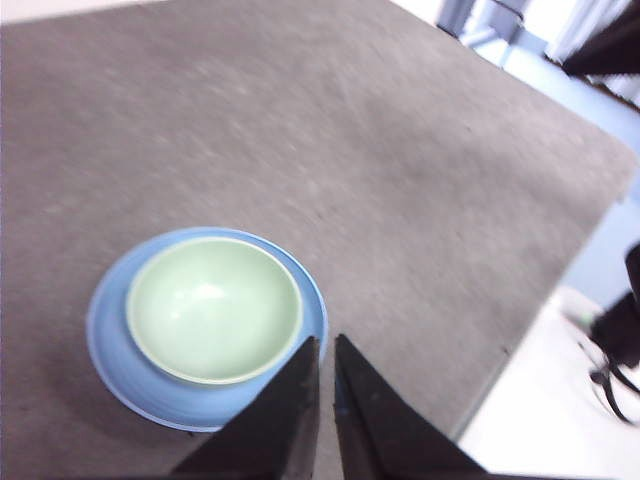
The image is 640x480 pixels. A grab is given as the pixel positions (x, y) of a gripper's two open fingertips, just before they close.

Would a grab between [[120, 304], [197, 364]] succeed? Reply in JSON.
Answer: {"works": false, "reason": "slips"}

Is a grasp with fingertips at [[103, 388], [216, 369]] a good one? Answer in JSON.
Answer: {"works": false, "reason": "slips"}

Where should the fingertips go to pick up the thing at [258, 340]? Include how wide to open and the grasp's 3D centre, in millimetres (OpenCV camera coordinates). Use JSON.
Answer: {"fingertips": [[99, 343], [211, 323]], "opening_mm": 86, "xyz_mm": [-140, 77, 377]}

